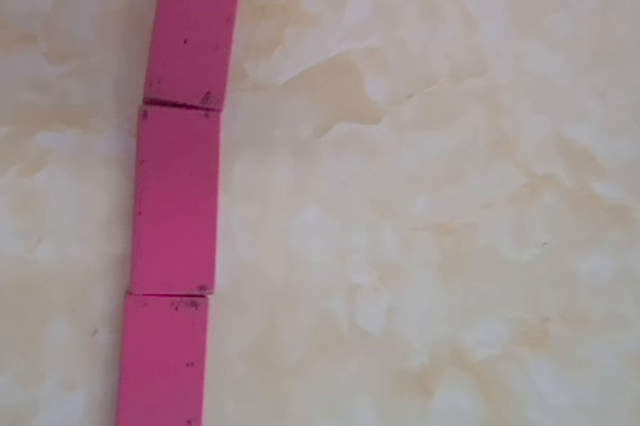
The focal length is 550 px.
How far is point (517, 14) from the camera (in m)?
0.235
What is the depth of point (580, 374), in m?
0.226
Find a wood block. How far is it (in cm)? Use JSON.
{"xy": [181, 132], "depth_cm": 18.9}
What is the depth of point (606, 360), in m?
0.229
